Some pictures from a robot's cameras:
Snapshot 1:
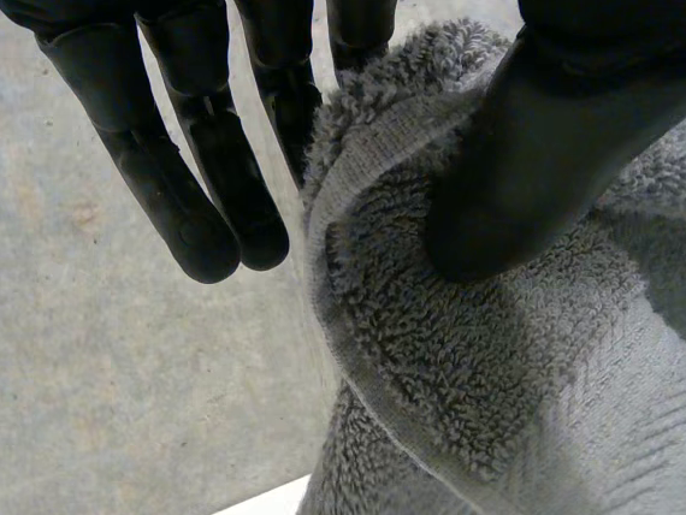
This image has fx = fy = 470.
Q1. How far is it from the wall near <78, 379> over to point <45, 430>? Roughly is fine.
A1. 7 centimeters

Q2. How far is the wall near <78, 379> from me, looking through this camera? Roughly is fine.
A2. 55 centimeters

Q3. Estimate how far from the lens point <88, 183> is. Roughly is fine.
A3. 57 centimeters

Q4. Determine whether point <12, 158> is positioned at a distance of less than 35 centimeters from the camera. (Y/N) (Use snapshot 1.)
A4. N

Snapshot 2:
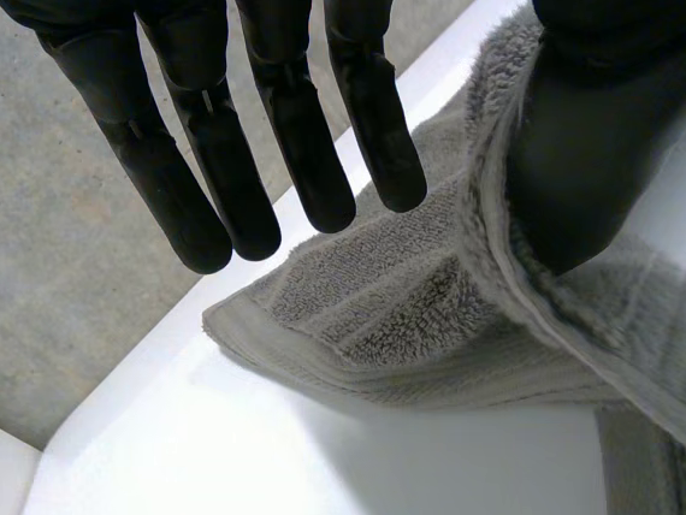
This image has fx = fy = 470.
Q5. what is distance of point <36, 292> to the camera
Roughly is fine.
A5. 54 centimeters

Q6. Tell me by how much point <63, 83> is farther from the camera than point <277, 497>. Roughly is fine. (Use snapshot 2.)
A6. 30 centimeters

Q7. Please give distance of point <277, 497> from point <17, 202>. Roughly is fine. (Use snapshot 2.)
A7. 48 centimeters

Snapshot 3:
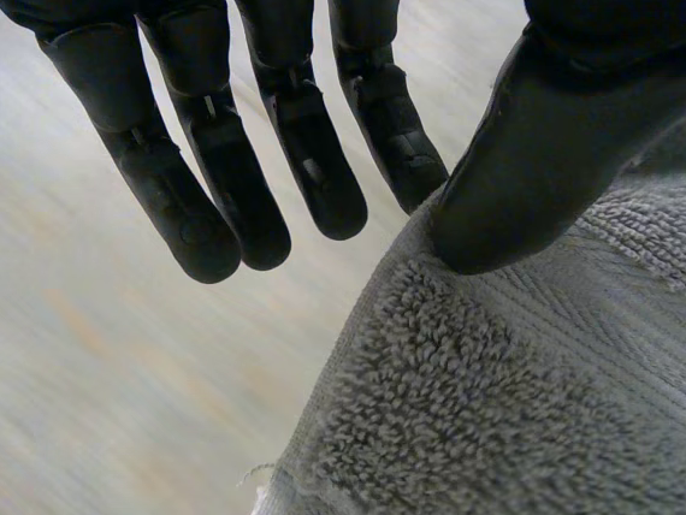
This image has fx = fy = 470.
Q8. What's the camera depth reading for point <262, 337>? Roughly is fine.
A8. 54 centimeters

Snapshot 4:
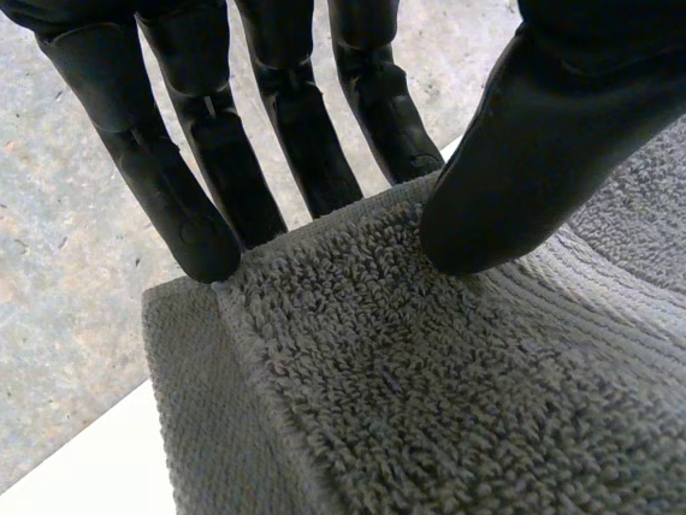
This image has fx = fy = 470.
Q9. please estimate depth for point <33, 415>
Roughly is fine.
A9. 42 centimeters

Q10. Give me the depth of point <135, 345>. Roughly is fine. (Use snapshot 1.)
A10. 58 centimeters

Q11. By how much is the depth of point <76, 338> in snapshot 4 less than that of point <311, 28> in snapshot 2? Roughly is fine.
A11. 18 centimeters

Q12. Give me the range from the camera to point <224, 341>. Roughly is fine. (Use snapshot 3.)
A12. 53 centimeters

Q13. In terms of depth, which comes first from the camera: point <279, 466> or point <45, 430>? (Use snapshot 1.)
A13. point <45, 430>

